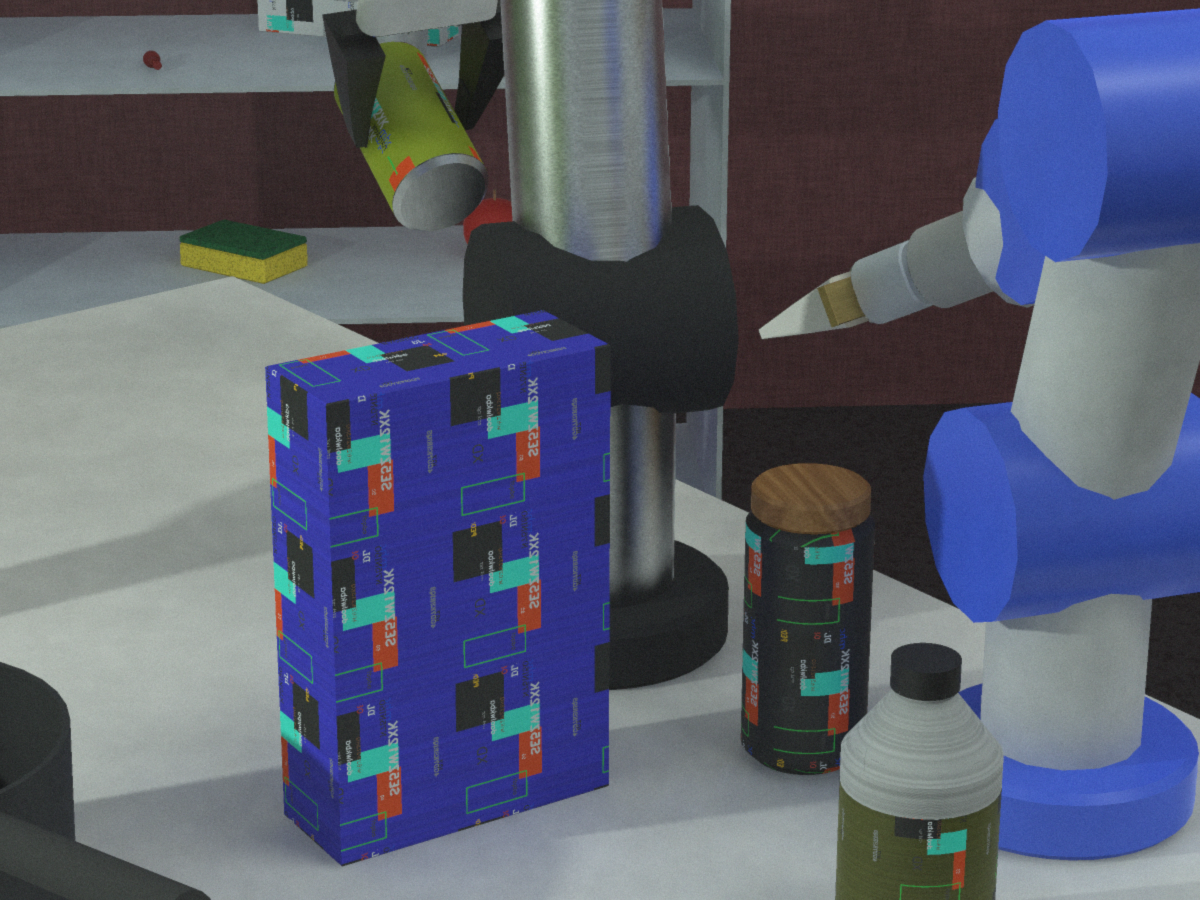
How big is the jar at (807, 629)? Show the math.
Real size ≈ 15.4 cm
Opposite edges: (804, 774), (811, 463)
Size in pixels = √((811 − 804)² + (774 − 463)²) = 311 px
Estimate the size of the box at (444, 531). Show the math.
Real size ≈ 23.9 cm
Opposite edges: (436, 332), (458, 830)
Size in pixels = √((458 − 436)² + (830 − 332)²) = 498 px
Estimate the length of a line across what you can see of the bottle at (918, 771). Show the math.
Real size ≈ 6.8 cm
Opposite edges: (840, 769), (1001, 775)
Size in pixels = √((1001 − 840)² + (775 − 769)²) = 161 px
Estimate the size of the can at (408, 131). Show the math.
Real size ≈ 10.6 cm
Opposite edges: (380, 78), (456, 222)
Size in pixels = √((456 − 380)² + (222 − 78)²) = 163 px
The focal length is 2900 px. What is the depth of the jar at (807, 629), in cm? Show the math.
Distance = focal length × real size ÷ size in pixels = 2900 × 15.4 ÷ 311 = 143.6 cm
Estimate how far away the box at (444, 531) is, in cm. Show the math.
Distance = focal length × real size ÷ size in pixels = 2900 × 23.9 ÷ 498 = 139.2 cm
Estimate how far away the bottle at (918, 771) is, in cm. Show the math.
Distance = focal length × real size ÷ size in pixels = 2900 × 6.8 ÷ 161 = 122.5 cm
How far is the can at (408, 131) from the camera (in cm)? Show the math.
Distance = focal length × real size ÷ size in pixels = 2900 × 10.6 ÷ 163 = 188.6 cm
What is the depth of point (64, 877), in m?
1.139
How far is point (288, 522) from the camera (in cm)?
132.8
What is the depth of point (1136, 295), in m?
1.246
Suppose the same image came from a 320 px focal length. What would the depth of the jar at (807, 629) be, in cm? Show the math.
Distance = focal length × real size ÷ size in pixels = 320 × 15.4 ÷ 311 = 15.8 cm
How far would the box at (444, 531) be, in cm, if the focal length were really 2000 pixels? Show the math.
Distance = focal length × real size ÷ size in pixels = 2000 × 23.9 ÷ 498 = 96.0 cm
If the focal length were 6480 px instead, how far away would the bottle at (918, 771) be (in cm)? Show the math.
Distance = focal length × real size ÷ size in pixels = 6480 × 6.8 ÷ 161 = 273.7 cm
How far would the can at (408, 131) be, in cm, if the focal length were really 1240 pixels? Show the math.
Distance = focal length × real size ÷ size in pixels = 1240 × 10.6 ÷ 163 = 80.6 cm
